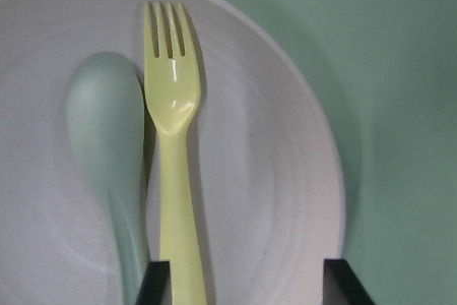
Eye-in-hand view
How far from the tips of my gripper is the fork @ x=176, y=175, in inches? Number only.
2.7
